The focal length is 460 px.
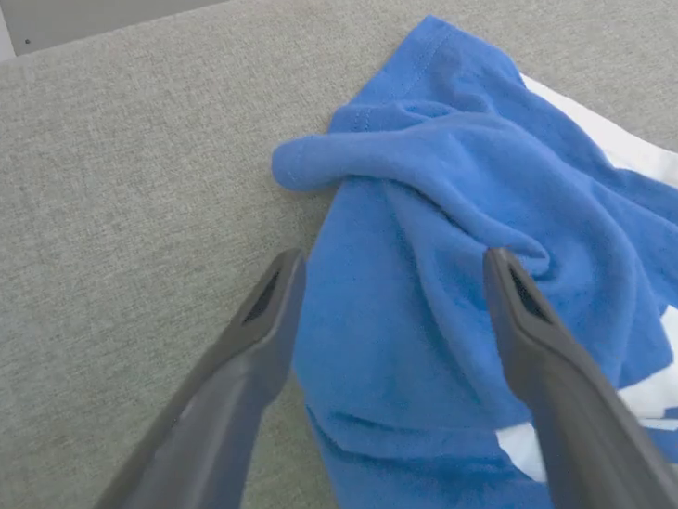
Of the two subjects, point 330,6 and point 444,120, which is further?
point 330,6

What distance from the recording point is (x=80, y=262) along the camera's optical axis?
0.552ft

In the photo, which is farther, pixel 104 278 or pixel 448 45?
pixel 448 45

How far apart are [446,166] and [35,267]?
0.491ft

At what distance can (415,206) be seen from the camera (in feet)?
0.513

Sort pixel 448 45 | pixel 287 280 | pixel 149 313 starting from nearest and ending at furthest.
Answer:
pixel 287 280 → pixel 149 313 → pixel 448 45

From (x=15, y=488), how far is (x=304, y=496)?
0.294 feet

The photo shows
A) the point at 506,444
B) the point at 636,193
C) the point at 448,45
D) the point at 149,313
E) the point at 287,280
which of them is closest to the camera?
the point at 287,280

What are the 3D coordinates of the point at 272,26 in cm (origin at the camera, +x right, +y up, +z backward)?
(-3.1, 10.8, -21.1)

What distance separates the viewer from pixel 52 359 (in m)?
0.159

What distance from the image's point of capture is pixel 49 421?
15.4 cm

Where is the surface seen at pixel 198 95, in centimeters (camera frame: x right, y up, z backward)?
(-5.9, 6.8, -19.4)

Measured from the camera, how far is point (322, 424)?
0.151 metres

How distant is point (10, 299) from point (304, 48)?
0.505 ft

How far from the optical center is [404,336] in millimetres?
151

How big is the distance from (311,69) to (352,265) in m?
0.100

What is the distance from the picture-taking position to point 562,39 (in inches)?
8.91

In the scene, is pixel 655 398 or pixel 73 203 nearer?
pixel 655 398

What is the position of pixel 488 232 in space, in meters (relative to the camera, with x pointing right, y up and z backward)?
(0.050, 0.008, -0.148)

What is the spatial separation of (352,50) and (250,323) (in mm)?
166

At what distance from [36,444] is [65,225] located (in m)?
0.074

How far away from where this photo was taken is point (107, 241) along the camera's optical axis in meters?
0.171

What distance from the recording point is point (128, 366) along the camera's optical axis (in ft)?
0.526
